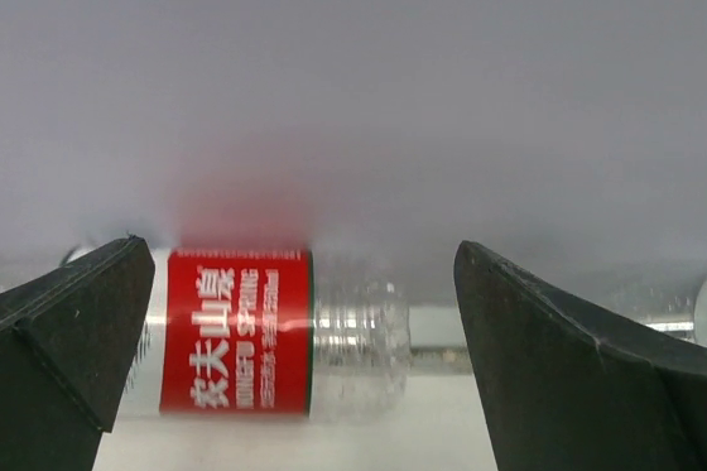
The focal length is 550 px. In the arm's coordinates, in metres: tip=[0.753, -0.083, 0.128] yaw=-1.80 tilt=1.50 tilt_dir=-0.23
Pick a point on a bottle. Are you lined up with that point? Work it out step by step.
Bottle: at (275, 339)
Spot straight below the gripper: (295, 323)
Gap right in the picture ≈ -0.006 m
Gap up in the picture ≈ -0.005 m
Picture right, in the arm's axes = (cos(yaw), sin(yaw)) = (cos(-1.80), sin(-1.80)) = (-0.227, -0.974)
Picture up, in the arm's axes = (-sin(yaw), cos(yaw)) = (0.974, -0.227)
Move = gap right · picture right + gap up · picture up = -0.006 · (-0.227, -0.974) + (-0.005) · (0.974, -0.227) = (-0.004, 0.007) m
Target = tip + move = (0.753, -0.083) + (-0.004, 0.007) = (0.749, -0.076) m
Distance to move = √((-0.004)² + 0.007²) = 0.008 m
Lined up (within 0.02 m)? 0.008 < 0.02, so yes
